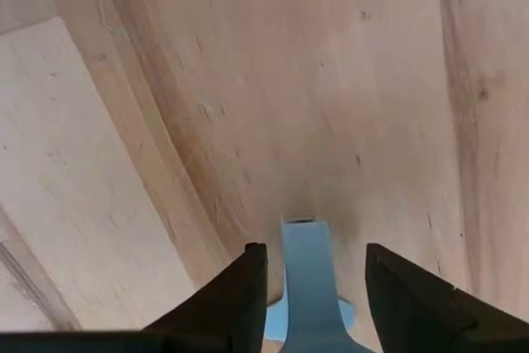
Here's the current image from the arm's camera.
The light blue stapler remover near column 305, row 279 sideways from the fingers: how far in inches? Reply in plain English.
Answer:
Should be 0.2 inches to the left.
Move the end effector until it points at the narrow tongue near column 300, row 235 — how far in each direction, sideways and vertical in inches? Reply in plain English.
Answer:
Jog 0.2 inches to the left and 0.5 inches up.
